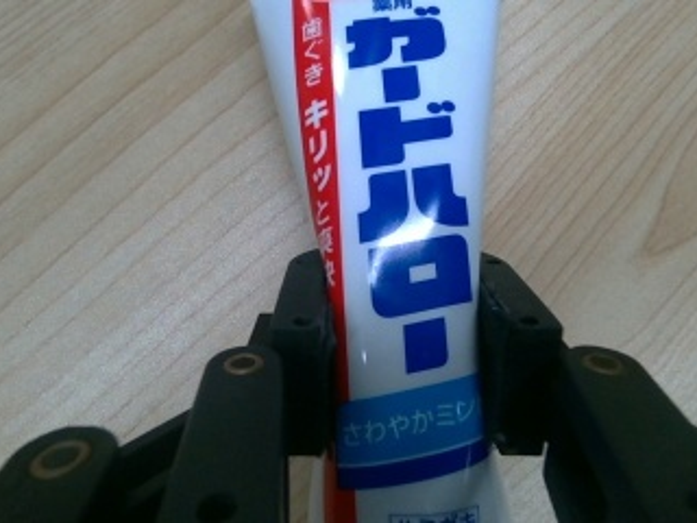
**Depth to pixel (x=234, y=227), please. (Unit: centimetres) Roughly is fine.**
It's roughly 12 centimetres from the lens.

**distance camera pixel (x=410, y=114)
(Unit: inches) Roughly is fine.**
The depth is 3 inches.

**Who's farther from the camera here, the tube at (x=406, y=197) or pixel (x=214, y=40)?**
That would be pixel (x=214, y=40).

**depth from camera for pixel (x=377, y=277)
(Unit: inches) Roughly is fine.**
Approximately 3 inches.

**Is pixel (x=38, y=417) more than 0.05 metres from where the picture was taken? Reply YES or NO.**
YES.

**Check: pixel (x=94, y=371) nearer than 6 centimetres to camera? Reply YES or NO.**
NO.

